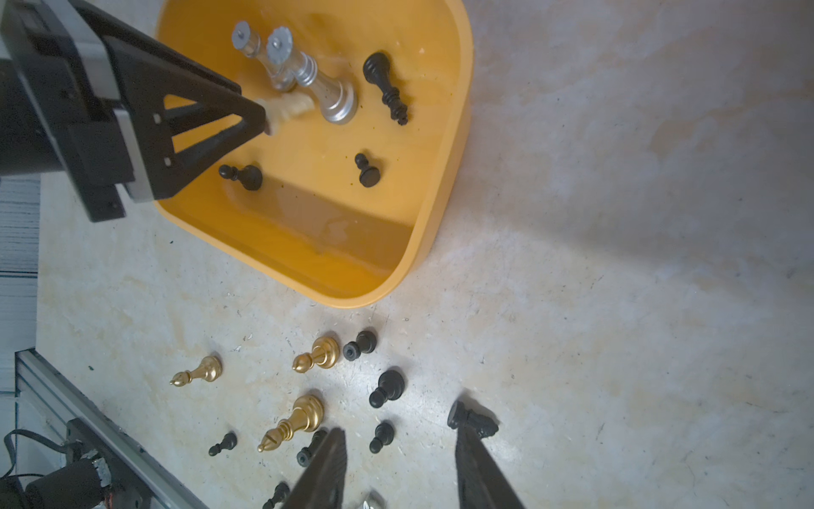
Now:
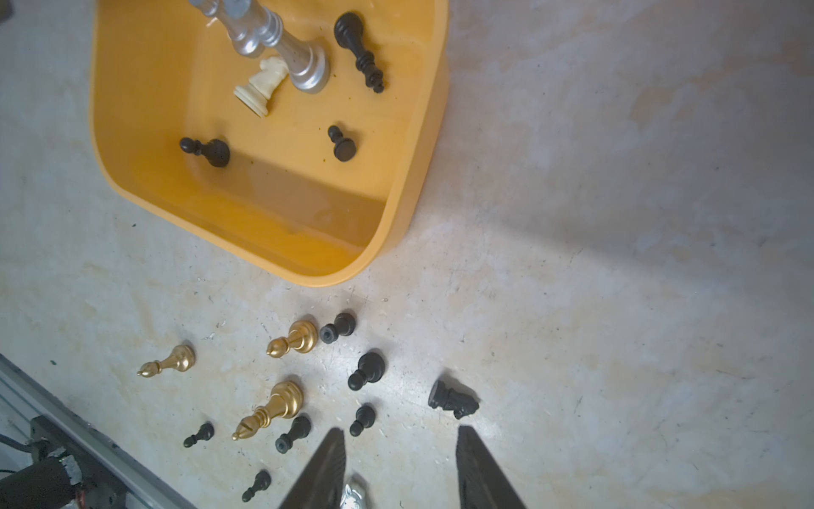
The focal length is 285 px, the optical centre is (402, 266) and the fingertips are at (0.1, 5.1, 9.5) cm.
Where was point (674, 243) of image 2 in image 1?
[697, 272]
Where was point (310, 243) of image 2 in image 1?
[335, 264]
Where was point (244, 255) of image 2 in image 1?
[272, 273]
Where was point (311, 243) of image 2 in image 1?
[337, 264]
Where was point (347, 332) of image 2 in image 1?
[368, 350]
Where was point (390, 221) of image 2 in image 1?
[415, 249]
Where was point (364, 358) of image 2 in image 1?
[384, 375]
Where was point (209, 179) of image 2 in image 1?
[243, 201]
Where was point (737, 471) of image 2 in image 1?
out of view
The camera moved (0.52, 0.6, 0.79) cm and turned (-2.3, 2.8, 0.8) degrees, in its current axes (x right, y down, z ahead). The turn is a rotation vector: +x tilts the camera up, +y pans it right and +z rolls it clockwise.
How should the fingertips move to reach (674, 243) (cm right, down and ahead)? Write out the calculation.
Same point in image 1: (697, 272)
Lens distortion: small, but non-square pixels can throw off triangulation
Depth by eye ~ 15.0 cm
Right of the camera = (x - centre x) * depth / focal length = (674 - 402) * 15.0 / 285 = 14.3 cm
Down from the camera = (y - centre y) * depth / focal length = (243 - 266) * 15.0 / 285 = -1.2 cm
Offset = (right, down, depth) - fingertips = (14.3, -1.2, 15.0) - (0.1, 5.1, 9.5) = (14.2, -6.3, 5.5) cm
If I closed now, would that point be between the fingertips? no
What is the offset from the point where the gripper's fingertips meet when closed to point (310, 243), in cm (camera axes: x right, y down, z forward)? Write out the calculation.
Same point in image 1: (335, 264)
Lens distortion: small
Corrected for the turn = (335, 264) rotated by (2.3, -2.8, -0.8) degrees = (320, 253)
Parallax in x = 320 - 310 = 10 px
Pixels from centre = 320 - 402 = -82 px
Depth = (focal length * move right - pixels from centre * move ahead) / parallax = (285 * 0.52 - (-82) * 0.79) / 10 = (148.2 - (-64.78)) / 10 = 212.98 / 10 = 21.3 cm
Right of the camera = (x - centre x) * depth / focal length = (310 - 402) * 21.3 / 285 = -6.9 cm
Down from the camera = (y - centre y) * depth / focal length = (243 - 266) * 21.3 / 285 = -1.7 cm
Offset = (right, down, depth) - fingertips = (-6.9, -1.7, 21.3) - (0.1, 5.1, 9.5) = (-7.0, -6.8, 11.8) cm
If I closed now, would that point be between the fingertips? no
